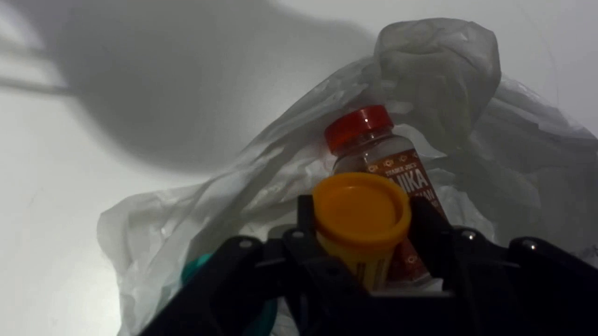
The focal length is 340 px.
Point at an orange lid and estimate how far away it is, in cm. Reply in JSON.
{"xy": [362, 210], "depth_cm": 15.9}
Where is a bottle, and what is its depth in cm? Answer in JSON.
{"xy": [374, 152], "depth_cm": 18.7}
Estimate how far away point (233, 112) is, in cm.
23.6
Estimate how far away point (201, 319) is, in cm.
8.5
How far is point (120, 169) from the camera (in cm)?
21.6
